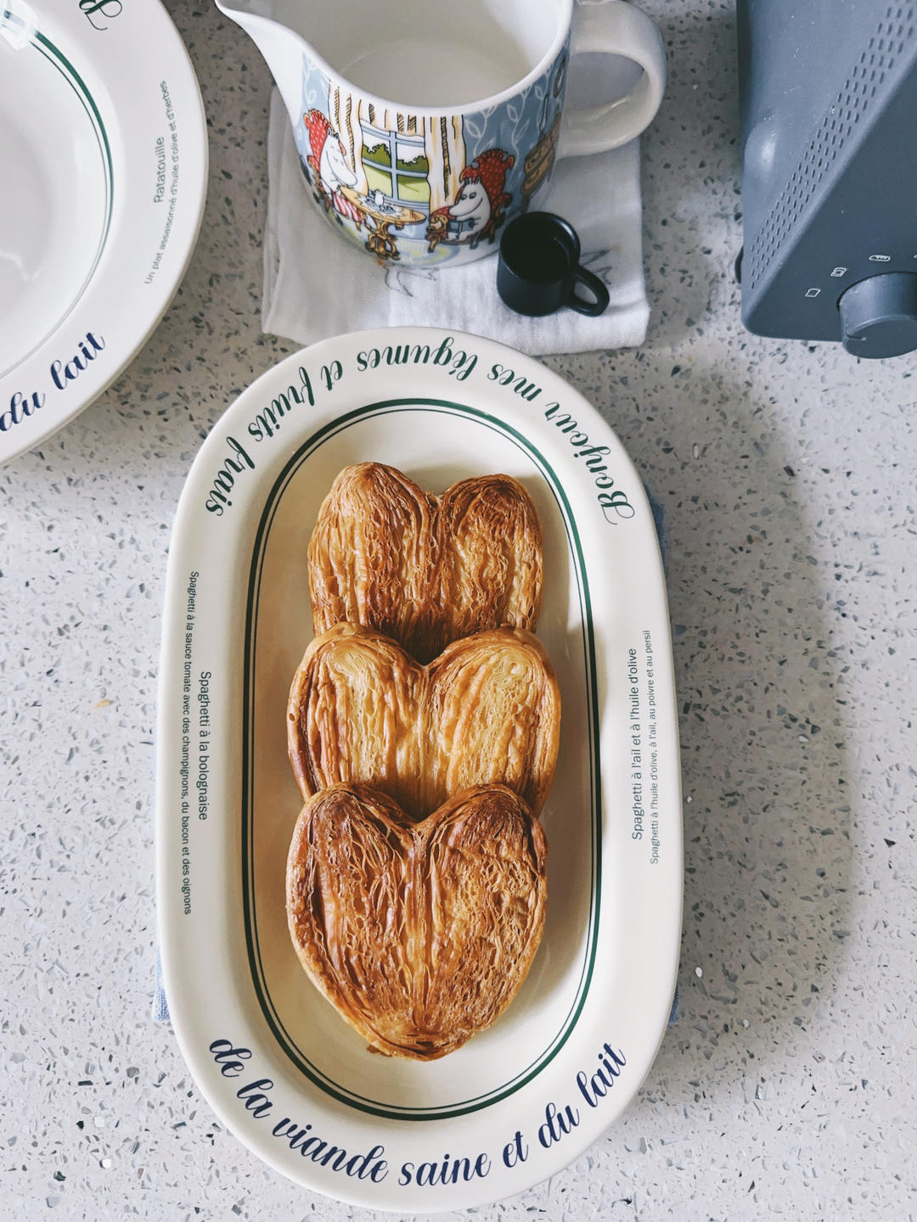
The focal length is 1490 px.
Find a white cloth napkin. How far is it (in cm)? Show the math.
Location: (464, 292)
Opposite edges: (266, 263), (639, 266)
Span in the image = sqrt((639 - 266)^2 + (266 - 263)^2) = 373 px
Physical span: about 14.3 cm
Depth = focal length * physical span / span in the image = 1490 * 14.3 / 373 = 57.1 cm
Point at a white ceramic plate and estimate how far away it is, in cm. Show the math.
Location: (255, 787)
Opposite edges: (402, 329), (425, 1208)
Span in the image = sqrt((425 - 402)^2 + (1208 - 329)^2) = 879 px
Physical span: about 29.7 cm
Depth = focal length * physical span / span in the image = 1490 * 29.7 / 879 = 50.3 cm
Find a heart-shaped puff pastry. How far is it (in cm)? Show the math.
Location: (416, 911)
Opposite edges: (342, 785), (482, 1029)
Span in the image = sqrt((482 - 342)^2 + (1029 - 785)^2) = 281 px
Physical span: about 9.2 cm
Depth = focal length * physical span / span in the image = 1490 * 9.2 / 281 = 48.8 cm
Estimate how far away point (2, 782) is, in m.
0.54
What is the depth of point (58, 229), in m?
0.56
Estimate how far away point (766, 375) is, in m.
0.58
